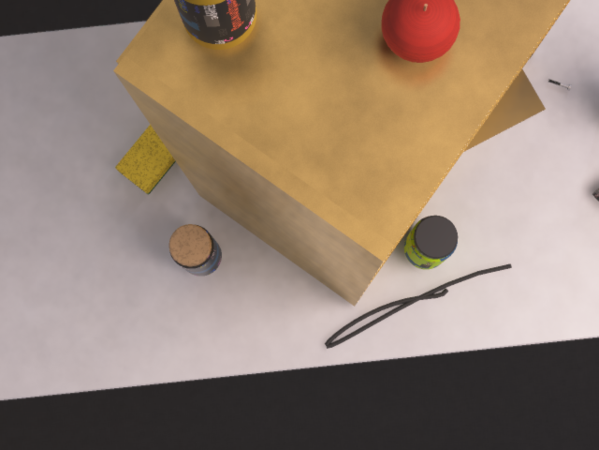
[request] Let me know the depth of the jar seen at 430,242. [metres] Roughly is fine. Answer in JSON.
[reply] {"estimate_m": 1.3}
[request] The sponge seen at 146,161 — depth (metres)? Roughly is fine. Answer in JSON.
[reply] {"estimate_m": 1.4}
[request] Estimate the camera's range to the point at 46,380. [metres] Roughly is fine. Answer in JSON.
[reply] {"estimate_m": 1.4}
[request] am i right that the point at 554,313 is further from camera than the point at 255,444
Answer in JSON.
[reply] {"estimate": false}
[request] Where along the depth axis is the point at 406,242, counting from the camera (metres)? Roughly is fine. Answer in JSON.
[reply] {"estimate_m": 1.4}
[request] If I'm looking through this camera, how far away is the point at 215,203 (metres)? Roughly is fine. Answer in JSON.
[reply] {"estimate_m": 1.4}
[request] For this image, determine the depth of the point at 303,257. [metres] Roughly is fine. Answer in JSON.
[reply] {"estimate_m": 1.2}
[request] Compute the depth of the point at 426,235 in camera coordinates. [metres] Roughly is fine. Answer in JSON.
[reply] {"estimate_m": 1.3}
